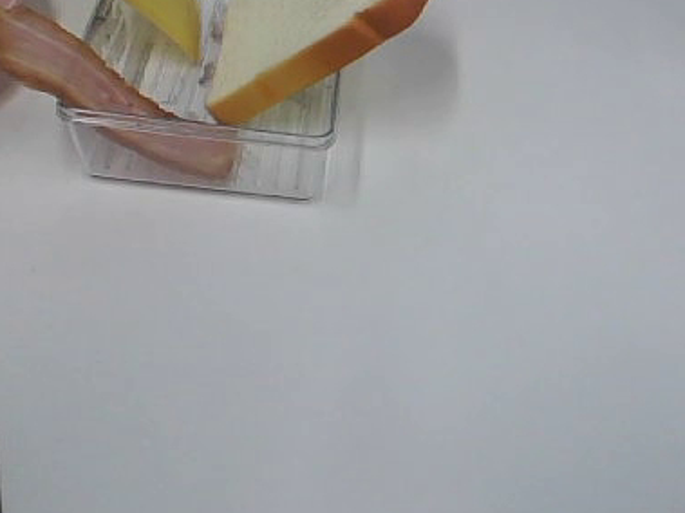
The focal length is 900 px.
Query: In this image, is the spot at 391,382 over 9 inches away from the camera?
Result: yes
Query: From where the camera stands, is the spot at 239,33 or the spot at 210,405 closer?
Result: spot at 210,405
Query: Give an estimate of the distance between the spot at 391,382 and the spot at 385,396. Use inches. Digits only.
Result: 0.3
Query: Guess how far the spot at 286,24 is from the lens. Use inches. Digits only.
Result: 18.3
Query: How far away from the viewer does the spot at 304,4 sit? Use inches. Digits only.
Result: 18.3
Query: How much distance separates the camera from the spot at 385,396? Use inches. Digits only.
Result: 15.4
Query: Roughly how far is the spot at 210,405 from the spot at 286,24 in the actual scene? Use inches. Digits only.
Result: 7.9
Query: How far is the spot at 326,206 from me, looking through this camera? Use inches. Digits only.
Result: 18.1
